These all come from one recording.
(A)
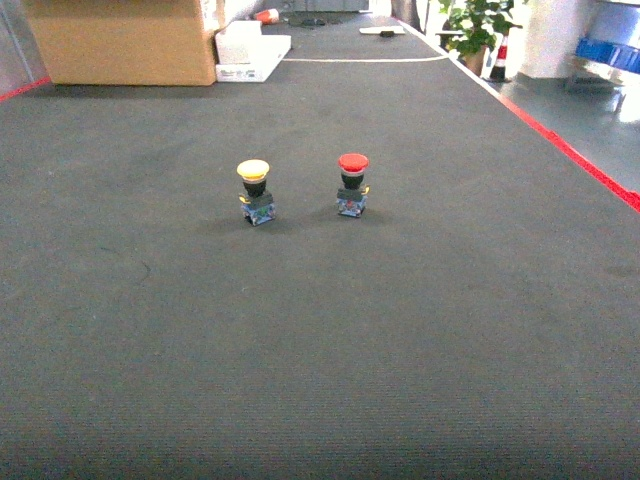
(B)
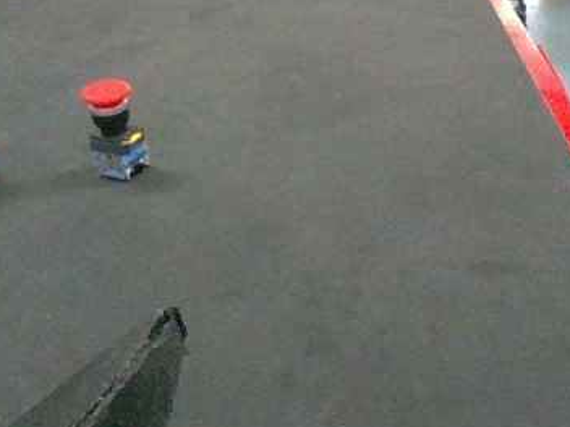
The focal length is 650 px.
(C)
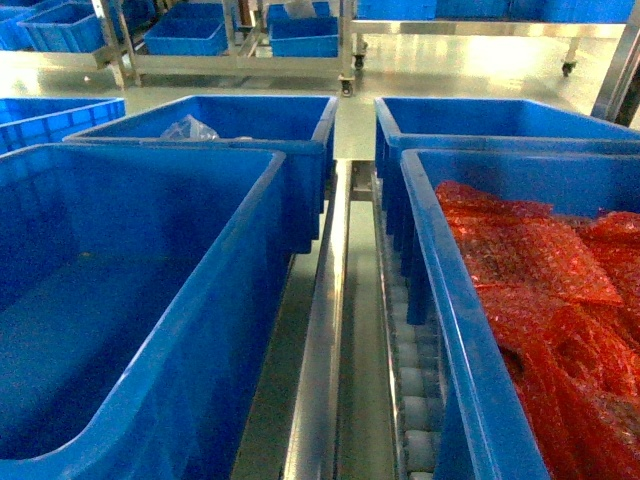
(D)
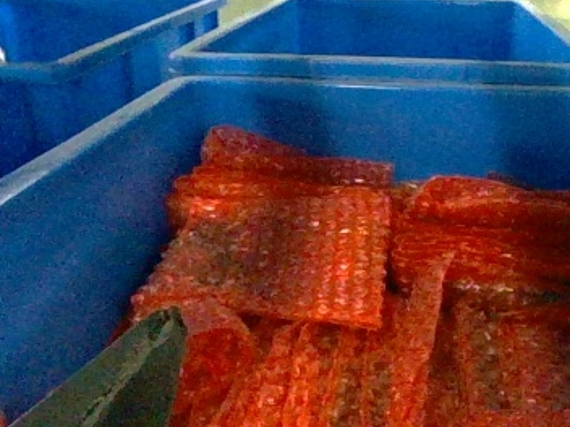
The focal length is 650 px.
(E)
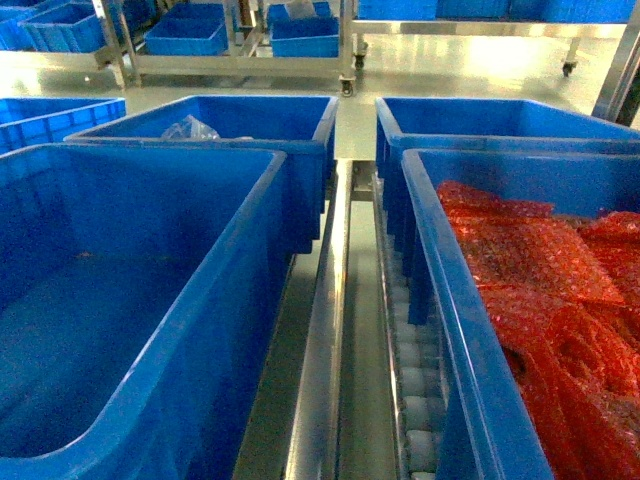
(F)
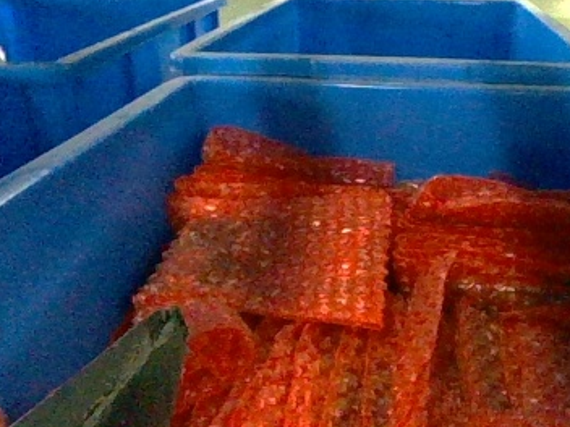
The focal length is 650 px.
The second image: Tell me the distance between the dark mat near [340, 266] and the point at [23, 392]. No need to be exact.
Going straight from the dark mat near [340, 266] to the point at [23, 392] covers 20 cm.

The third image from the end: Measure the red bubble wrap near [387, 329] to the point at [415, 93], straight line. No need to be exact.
The vector from the red bubble wrap near [387, 329] to the point at [415, 93] has a length of 19 cm.

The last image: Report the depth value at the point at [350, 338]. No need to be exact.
The distance from the camera to the point at [350, 338] is 33 cm.

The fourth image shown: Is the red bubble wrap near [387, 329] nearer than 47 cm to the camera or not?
yes

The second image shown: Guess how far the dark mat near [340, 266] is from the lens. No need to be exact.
The distance between the lens and the dark mat near [340, 266] is 46 cm.

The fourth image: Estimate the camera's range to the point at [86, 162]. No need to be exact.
The distance between the lens and the point at [86, 162] is 36 cm.

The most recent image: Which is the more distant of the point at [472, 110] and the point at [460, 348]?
Comparing the point at [460, 348] and the point at [472, 110], the more distant object is the point at [472, 110].

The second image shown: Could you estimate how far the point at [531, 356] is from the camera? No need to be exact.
Looking through the camera, the point at [531, 356] is about 37 cm away.

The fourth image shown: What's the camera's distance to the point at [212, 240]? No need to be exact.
The scene depth at the point at [212, 240] is 41 cm.

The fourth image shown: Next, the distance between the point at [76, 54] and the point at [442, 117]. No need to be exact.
Measured in 3D, the distance from the point at [76, 54] to the point at [442, 117] is 32 cm.

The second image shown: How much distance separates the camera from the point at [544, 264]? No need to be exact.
The point at [544, 264] appears at a camera distance of 44 cm.

